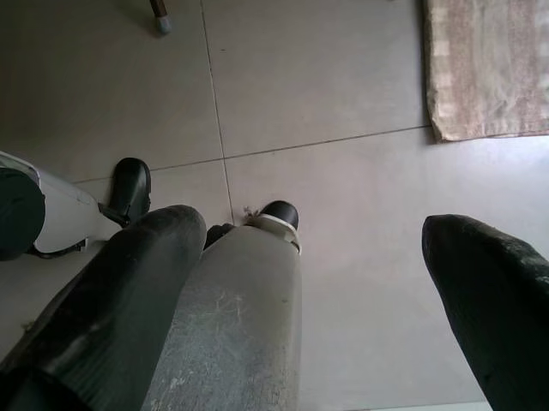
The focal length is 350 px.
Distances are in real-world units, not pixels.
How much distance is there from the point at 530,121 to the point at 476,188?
5.58 inches

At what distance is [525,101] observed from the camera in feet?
1.916

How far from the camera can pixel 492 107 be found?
588mm

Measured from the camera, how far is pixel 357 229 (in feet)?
2.021

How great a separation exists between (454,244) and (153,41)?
66.0cm

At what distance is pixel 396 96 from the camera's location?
1.967 ft

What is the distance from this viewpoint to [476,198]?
0.601 m

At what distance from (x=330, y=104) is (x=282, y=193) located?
0.179 meters

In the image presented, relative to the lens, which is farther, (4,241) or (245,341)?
(4,241)

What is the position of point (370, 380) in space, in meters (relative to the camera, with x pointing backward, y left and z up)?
(-0.631, -0.172, -0.329)

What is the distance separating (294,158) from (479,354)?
0.550 metres

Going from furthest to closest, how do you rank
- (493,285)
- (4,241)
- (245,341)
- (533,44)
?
(533,44)
(4,241)
(245,341)
(493,285)

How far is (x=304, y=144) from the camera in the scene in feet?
2.012

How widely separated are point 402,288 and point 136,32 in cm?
66.1

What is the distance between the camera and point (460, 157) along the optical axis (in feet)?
1.967

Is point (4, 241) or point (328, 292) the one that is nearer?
point (4, 241)

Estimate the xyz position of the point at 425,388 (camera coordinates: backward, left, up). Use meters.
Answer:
(-0.624, -0.271, -0.339)

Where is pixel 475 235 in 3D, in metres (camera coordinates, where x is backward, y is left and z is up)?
(-0.079, -0.046, -0.008)

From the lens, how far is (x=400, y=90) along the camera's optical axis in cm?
59.9

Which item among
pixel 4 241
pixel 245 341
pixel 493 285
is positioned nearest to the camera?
pixel 493 285

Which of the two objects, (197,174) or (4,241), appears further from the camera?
(197,174)

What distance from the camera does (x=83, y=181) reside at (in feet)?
2.114

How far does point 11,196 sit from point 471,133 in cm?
64.4
